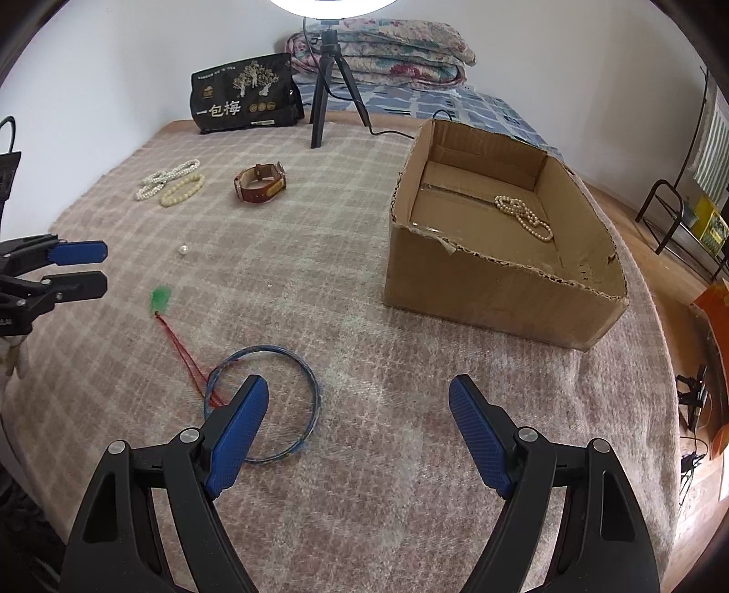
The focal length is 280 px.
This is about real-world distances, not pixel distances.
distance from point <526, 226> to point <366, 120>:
34 centimetres.
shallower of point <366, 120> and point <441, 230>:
Point <441, 230>.
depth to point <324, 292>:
19 centimetres.
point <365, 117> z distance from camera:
41 centimetres.
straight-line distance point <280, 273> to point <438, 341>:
12 centimetres.
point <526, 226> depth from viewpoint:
24 centimetres.
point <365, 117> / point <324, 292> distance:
39 centimetres.
